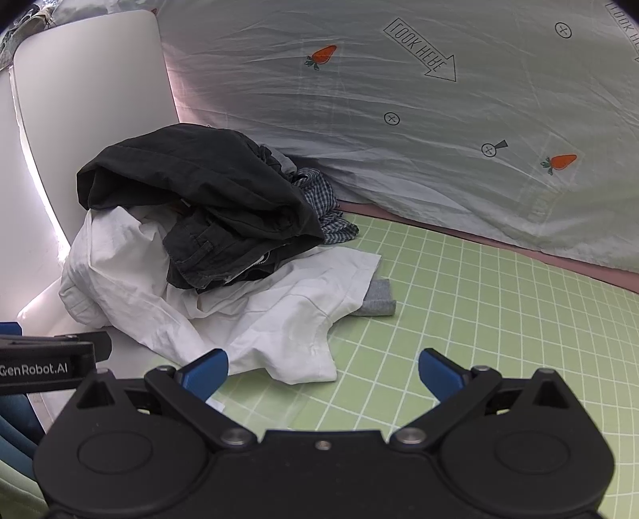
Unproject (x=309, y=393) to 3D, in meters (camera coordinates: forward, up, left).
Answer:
(0.337, -0.136, 0.022)

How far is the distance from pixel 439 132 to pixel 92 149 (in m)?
0.70

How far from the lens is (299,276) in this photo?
0.44m

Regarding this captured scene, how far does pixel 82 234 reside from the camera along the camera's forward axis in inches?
13.64

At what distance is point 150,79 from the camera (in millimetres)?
494

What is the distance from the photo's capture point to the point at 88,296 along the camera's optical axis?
357mm

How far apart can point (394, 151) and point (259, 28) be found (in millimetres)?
380

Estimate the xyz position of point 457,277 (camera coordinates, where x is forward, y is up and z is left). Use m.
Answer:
(0.482, 0.002, -0.221)

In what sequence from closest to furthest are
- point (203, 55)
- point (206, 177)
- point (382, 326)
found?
point (206, 177) → point (382, 326) → point (203, 55)

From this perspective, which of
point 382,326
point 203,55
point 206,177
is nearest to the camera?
point 206,177

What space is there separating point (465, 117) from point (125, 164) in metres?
0.56

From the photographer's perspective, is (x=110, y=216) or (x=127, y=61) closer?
(x=110, y=216)

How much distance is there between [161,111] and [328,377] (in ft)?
2.29

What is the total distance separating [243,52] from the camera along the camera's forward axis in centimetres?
47.1

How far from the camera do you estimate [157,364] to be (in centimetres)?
36.0

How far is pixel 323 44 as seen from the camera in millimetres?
422

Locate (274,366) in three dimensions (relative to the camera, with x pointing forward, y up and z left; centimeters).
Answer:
(32.1, -9.8, 6.0)

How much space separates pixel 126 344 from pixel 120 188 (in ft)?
0.80

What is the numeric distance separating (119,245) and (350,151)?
1.547ft

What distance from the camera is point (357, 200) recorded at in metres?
0.64

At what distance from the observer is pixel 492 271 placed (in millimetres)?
488

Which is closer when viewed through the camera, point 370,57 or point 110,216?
point 110,216

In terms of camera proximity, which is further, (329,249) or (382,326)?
(329,249)
